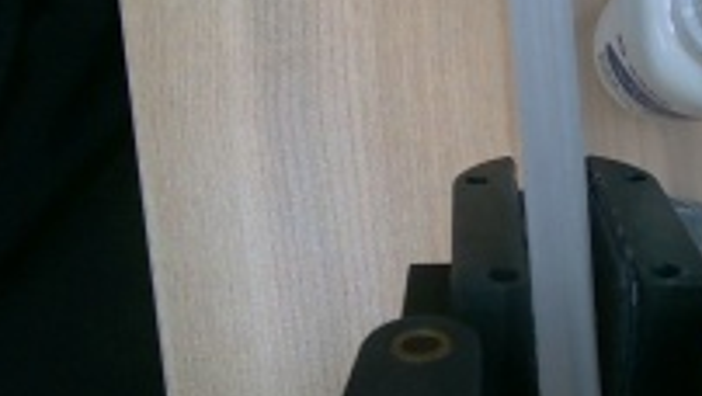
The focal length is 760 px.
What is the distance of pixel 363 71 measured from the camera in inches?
6.48

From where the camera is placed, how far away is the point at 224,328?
177mm

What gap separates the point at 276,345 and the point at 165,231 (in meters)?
0.035

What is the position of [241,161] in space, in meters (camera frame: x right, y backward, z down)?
(-0.023, -0.172, -0.008)

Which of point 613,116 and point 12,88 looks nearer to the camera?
point 613,116

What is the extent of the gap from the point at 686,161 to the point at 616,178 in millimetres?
78

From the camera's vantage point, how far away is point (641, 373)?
69 millimetres

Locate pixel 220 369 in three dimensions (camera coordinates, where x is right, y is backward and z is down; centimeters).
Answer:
(-2.8, -17.8, 3.8)

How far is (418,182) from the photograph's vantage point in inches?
6.50

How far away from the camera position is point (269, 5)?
0.167 meters

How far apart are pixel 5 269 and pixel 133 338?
0.136ft

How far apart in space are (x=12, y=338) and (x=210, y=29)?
0.424 ft

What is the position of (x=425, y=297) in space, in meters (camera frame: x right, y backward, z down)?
(0.008, -0.083, 0.011)

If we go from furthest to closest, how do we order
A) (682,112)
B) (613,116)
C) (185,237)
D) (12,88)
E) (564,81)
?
(12,88), (185,237), (613,116), (682,112), (564,81)

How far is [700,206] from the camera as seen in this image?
0.498 feet

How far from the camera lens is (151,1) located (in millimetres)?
172

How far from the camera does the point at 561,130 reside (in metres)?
0.064

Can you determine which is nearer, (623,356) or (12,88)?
(623,356)

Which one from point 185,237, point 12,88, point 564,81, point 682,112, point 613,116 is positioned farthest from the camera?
point 12,88

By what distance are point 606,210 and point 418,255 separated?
89 mm

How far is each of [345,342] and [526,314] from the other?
0.345 ft

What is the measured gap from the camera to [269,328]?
0.175 meters

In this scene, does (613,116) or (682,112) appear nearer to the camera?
(682,112)
